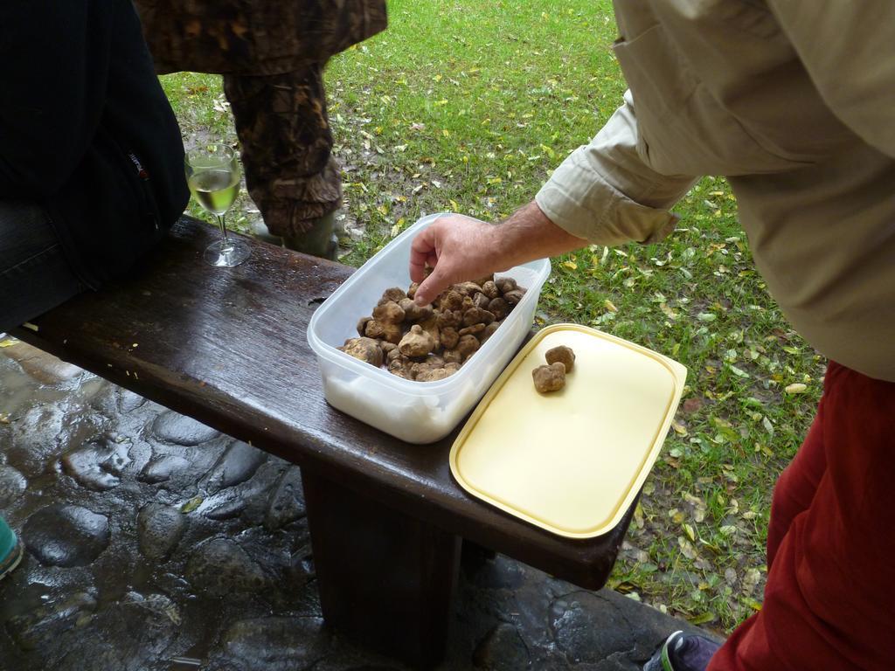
I'd like the distance from the camera to the rubber boot at [307, 239]. Round it. Write numbers in words. -> One hundred seventy-four centimetres.
the depth at the truffle pile? Round it. Write numbers in words. -> One hundred centimetres.
Teleop here, how wide is the plastic container at [392, 390] so I can set the jaws? Round it. Write numbers in words. -> Twenty-one centimetres.
What's the minimum gripper opening that fits around the yellow plastic lid? Round it. Write numbers in words. -> Twenty centimetres.
Not the length, the width: how wide is the rolled-up sleeve? Round it. Write numbers in words. -> Fifteen centimetres.
Whats the length of the wine glass at [217, 197]
Round it. Write numbers in words. -> Sixteen centimetres.
What depth does the camera see the wine glass at [217, 197] at? Round it. Write numbers in words. -> One hundred fifteen centimetres.
